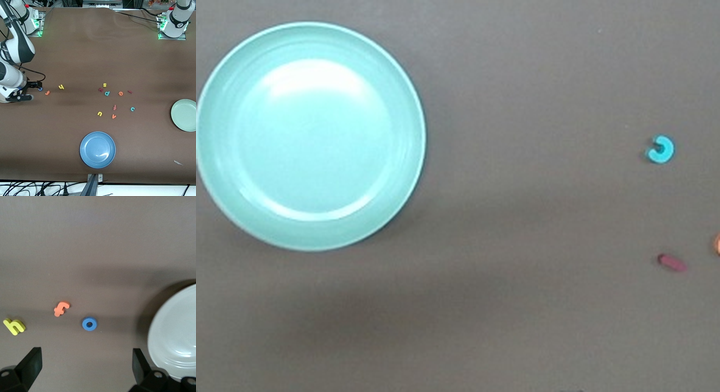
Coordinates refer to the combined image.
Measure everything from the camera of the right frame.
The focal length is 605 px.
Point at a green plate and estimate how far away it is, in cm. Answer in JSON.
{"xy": [312, 135], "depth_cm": 53.8}
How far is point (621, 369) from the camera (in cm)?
59.8
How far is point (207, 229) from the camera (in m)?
0.548
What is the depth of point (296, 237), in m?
0.537
